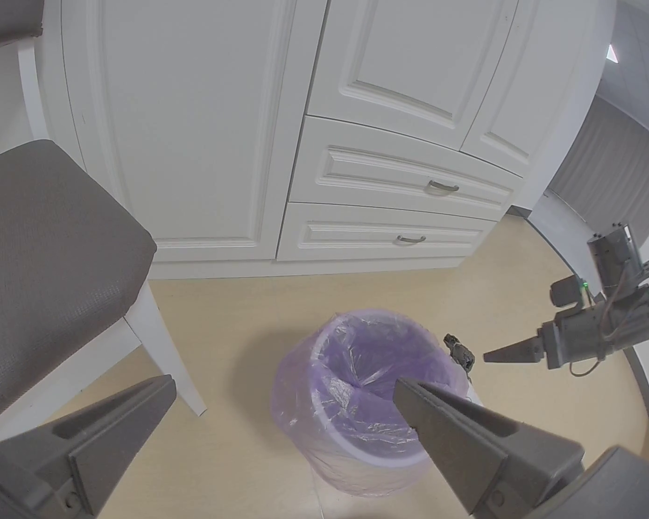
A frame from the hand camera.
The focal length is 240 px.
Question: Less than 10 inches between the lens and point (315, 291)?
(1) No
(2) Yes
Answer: 1

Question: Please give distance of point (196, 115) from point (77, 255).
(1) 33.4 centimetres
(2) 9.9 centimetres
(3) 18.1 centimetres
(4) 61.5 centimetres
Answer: 1

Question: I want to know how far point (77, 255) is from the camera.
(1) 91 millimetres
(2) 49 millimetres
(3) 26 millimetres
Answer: 1

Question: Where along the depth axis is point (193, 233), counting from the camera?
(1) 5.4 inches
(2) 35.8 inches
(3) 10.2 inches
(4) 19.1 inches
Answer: 4

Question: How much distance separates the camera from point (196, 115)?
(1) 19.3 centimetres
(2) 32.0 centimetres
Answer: 2

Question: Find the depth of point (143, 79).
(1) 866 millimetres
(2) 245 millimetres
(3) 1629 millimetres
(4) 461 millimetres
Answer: 2

